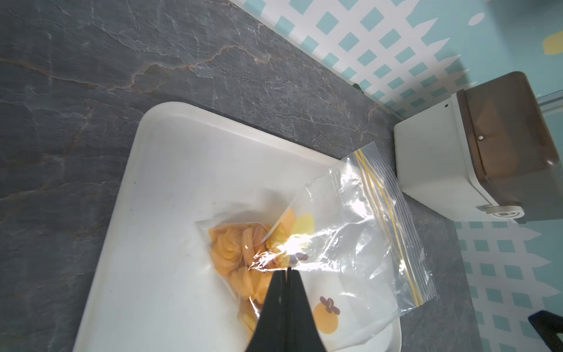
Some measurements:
> distance from fingertips to the brown lid near (515, 157)? Tell me briefly.
Close to 41.2 centimeters.
